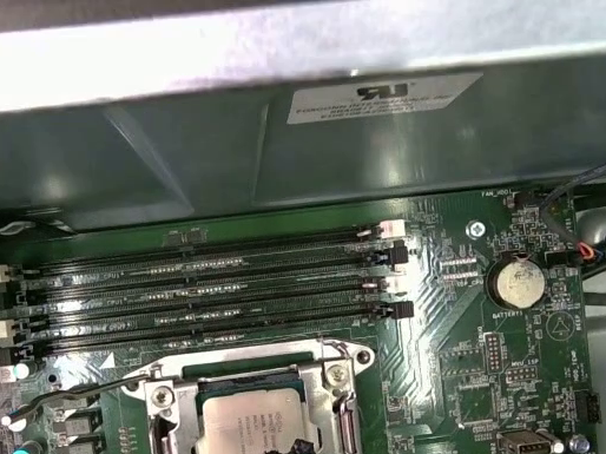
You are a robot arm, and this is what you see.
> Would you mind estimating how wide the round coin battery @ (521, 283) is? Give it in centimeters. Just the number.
2.3
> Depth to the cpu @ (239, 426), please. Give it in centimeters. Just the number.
18.4
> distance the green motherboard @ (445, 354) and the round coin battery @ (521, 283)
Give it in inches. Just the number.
1.6
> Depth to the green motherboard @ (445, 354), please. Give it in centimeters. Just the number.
19.4
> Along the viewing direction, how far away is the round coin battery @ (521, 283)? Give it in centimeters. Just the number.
18.8
